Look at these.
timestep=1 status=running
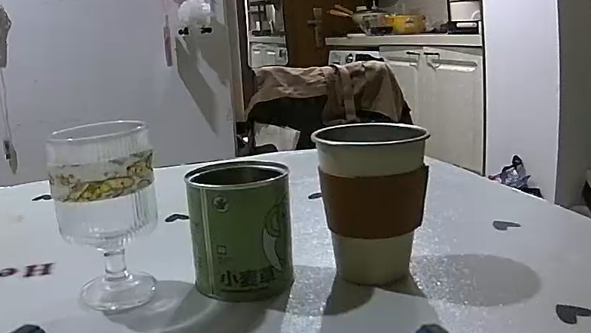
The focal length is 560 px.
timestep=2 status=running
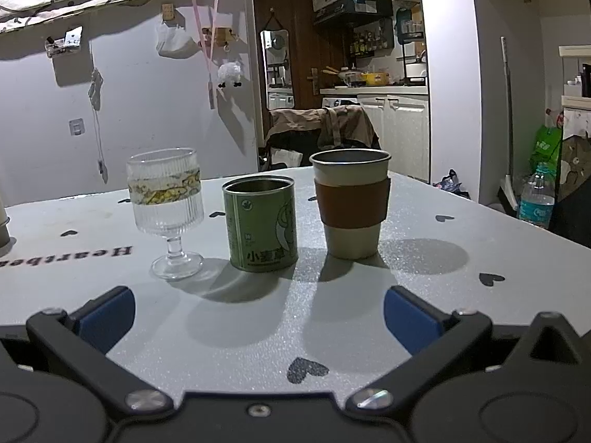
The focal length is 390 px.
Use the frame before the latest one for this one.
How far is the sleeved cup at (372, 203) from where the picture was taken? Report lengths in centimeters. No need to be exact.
36 cm
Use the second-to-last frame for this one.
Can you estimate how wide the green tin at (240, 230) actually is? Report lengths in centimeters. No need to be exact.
7 cm
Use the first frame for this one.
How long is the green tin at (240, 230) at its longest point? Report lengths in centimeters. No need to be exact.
10 cm
